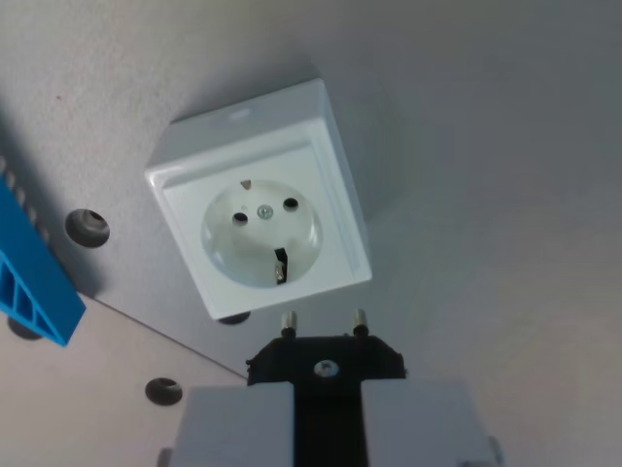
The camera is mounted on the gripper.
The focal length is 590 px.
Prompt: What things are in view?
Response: A white power socket, a black plug with two metal pins held in a gripper, and part of a blue object are on or above a grey surface with holes.

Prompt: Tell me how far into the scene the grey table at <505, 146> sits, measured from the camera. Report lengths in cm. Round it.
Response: 23 centimeters

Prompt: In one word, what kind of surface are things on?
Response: Table

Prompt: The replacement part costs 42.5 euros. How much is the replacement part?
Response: 42.5 euros

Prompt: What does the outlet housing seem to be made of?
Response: White plastic

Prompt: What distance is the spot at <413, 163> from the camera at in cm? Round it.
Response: 24 centimeters

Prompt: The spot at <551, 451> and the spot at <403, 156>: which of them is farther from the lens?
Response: the spot at <551, 451>

